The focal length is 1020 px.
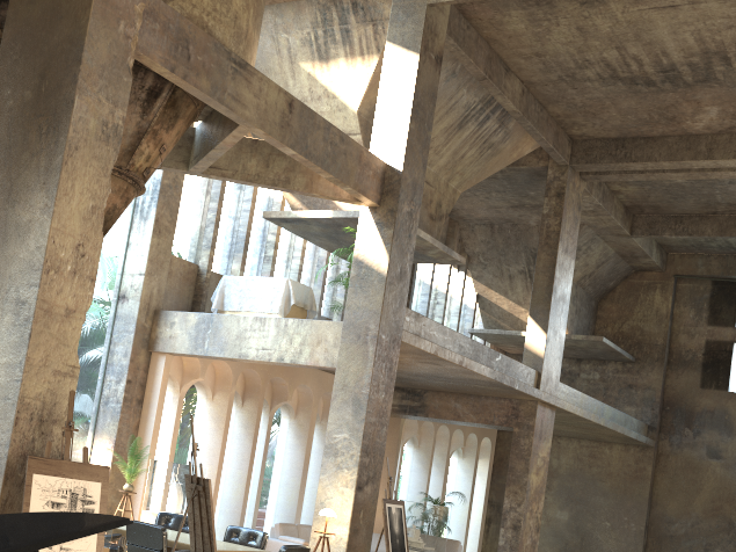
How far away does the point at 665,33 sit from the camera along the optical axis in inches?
658

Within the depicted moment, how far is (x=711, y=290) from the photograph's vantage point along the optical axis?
29204mm

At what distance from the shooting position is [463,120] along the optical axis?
769 inches

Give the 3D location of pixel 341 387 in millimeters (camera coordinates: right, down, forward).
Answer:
(-385, 1613, 14594)

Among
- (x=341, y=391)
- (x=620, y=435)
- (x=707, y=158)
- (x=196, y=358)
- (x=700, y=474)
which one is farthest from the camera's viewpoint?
(x=700, y=474)

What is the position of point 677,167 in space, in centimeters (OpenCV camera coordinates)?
(614, -212, 2104)

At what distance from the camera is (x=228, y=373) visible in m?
18.6

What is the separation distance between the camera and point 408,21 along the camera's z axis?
15.6 m

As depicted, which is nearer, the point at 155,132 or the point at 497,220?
the point at 155,132

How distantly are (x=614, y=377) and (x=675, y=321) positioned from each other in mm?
2269

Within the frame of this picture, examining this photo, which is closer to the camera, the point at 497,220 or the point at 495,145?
the point at 495,145

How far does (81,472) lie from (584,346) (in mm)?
21307

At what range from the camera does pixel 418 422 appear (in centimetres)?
2536

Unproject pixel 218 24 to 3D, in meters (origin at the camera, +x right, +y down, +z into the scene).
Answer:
(-1.71, -2.84, 11.74)

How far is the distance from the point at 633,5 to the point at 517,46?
239 centimetres

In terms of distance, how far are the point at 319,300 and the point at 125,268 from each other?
17.7 feet

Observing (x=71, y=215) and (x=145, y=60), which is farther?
(x=145, y=60)

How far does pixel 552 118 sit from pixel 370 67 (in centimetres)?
516

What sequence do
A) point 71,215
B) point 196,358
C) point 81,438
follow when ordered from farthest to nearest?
point 81,438 → point 196,358 → point 71,215

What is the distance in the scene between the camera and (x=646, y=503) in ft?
92.6

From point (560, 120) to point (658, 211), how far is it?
6.26 metres

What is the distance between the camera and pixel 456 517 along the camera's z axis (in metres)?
28.4

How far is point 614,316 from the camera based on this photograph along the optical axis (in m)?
29.9
